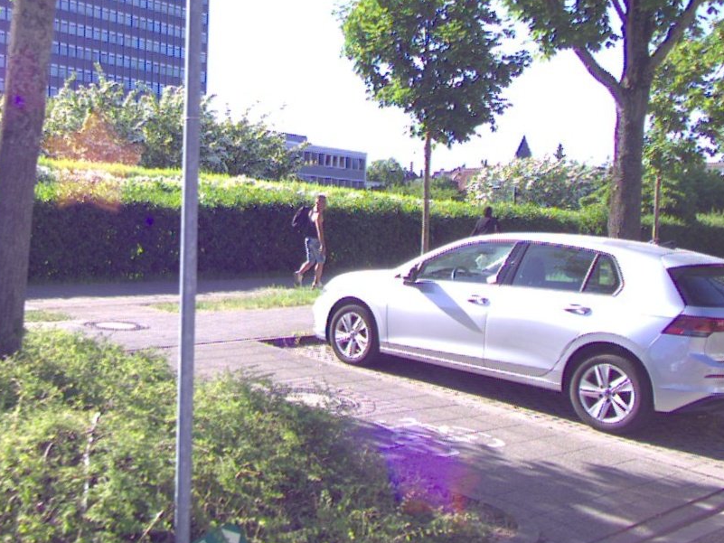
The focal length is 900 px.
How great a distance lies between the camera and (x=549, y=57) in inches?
453

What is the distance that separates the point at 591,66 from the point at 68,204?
27.2 ft

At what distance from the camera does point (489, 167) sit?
6704cm

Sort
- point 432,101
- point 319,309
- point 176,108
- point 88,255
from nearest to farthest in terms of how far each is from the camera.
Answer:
point 319,309, point 88,255, point 432,101, point 176,108

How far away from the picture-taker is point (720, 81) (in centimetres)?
1978

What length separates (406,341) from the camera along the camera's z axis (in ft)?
28.9

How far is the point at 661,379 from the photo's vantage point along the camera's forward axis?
731 cm

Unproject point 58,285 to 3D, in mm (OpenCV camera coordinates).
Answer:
(-4875, 225, 13932)

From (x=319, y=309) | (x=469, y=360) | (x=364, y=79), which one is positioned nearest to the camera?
(x=469, y=360)

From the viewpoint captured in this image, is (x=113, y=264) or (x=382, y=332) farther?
(x=113, y=264)

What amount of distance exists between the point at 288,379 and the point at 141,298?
17.5 ft

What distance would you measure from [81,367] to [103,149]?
30.3 m

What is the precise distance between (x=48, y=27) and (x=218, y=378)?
3.77 m

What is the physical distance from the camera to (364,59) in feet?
56.2

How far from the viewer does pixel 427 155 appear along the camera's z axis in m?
16.1

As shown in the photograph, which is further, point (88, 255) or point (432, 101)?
point (432, 101)

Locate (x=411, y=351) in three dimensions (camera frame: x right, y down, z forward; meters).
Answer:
(0.44, 0.74, 8.84)

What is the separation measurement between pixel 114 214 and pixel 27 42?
1097 centimetres

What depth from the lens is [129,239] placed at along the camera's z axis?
1563 centimetres

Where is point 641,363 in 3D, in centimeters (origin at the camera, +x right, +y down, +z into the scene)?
(207, 67, 744)

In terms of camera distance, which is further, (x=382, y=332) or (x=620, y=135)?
(x=620, y=135)

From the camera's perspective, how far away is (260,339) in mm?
9748

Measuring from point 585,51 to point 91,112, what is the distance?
26.6m
